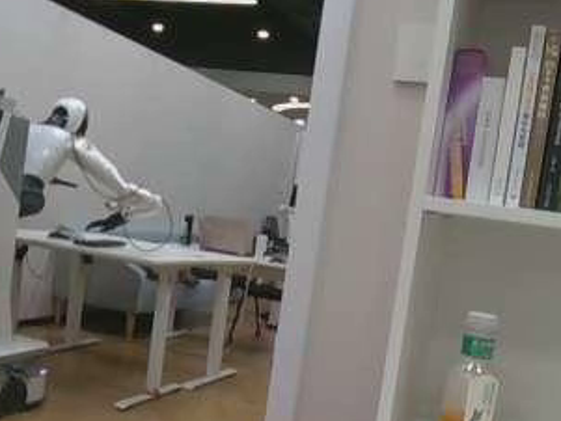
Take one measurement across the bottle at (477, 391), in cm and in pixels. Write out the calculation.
Actual span ≈ 6.5 cm
Edge pixels: (445, 385), (496, 395)
Span in the image = sqrt((496 - 445)^2 + (395 - 385)^2) = 52 px
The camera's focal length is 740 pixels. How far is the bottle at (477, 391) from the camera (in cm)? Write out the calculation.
Distance from the camera = focal length * actual span / span in the image = 740 * 6.5 / 52 = 92.5 cm
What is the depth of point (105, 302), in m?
4.837
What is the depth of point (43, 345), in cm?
317.1
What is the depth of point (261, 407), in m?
3.706
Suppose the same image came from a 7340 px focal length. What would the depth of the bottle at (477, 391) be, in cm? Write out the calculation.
Distance from the camera = focal length * actual span / span in the image = 7340 * 6.5 / 52 = 917.5 cm
